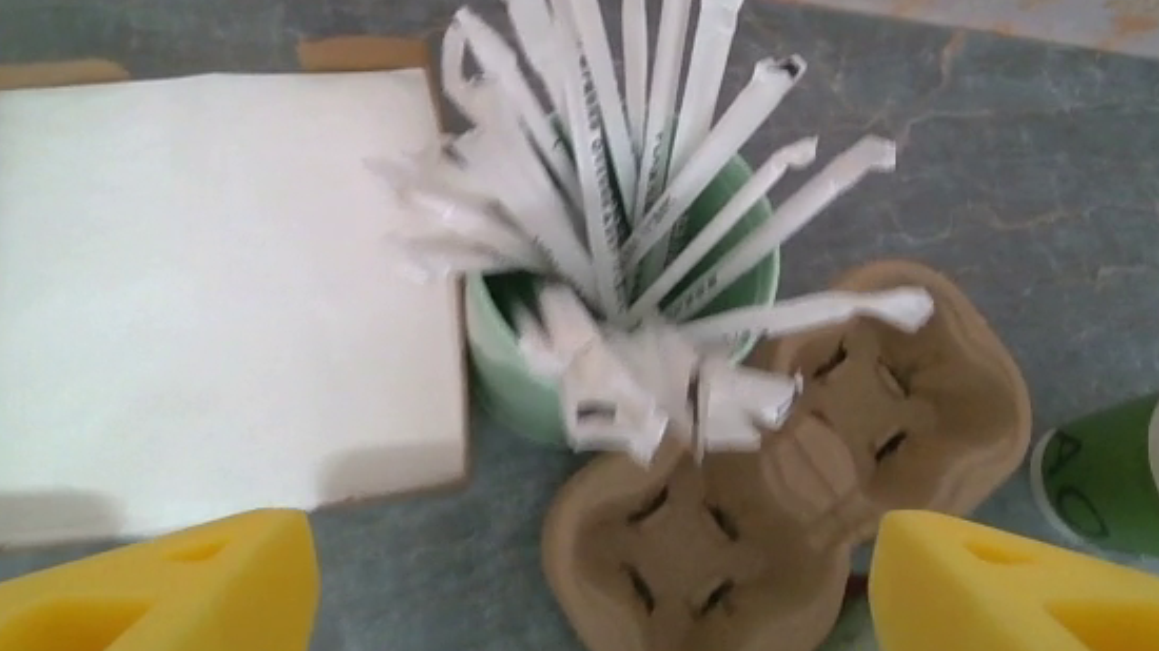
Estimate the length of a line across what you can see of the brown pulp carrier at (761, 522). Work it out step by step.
Physical span ≈ 21.5 cm
Edges: (588, 649), (1002, 348)
Span in pixels = √((1002 - 588)² + (649 - 348)²) = 512 px
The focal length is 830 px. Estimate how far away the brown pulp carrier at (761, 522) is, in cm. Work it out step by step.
Distance from the camera = focal length · physical span / span in pixels = 830 · 21.5 / 512 = 34.9 cm
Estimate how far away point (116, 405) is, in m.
0.35
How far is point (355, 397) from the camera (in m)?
0.35
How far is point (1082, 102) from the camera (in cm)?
51.5
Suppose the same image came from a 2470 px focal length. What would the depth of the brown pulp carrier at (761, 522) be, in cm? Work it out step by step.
Distance from the camera = focal length · physical span / span in pixels = 2470 · 21.5 / 512 = 103.7 cm
